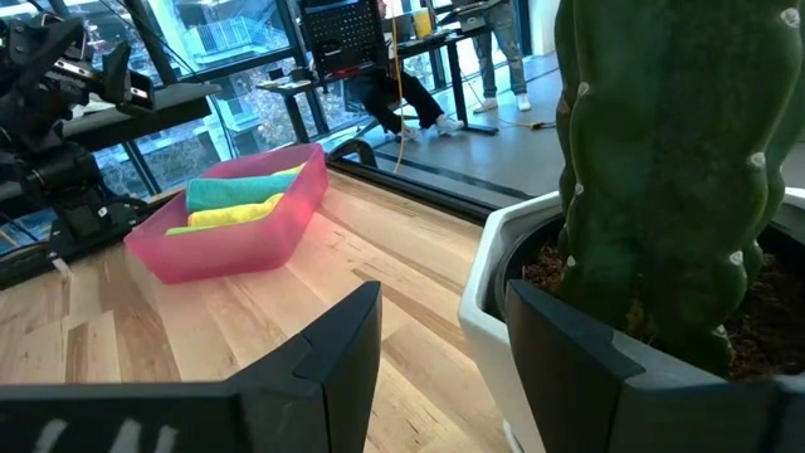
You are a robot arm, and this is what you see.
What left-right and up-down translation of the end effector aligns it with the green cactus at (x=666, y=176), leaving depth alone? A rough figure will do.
Right 6 cm / up 3 cm.
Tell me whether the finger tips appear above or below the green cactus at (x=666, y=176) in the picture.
Below.
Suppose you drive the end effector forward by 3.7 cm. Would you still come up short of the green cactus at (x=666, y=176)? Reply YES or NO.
NO.
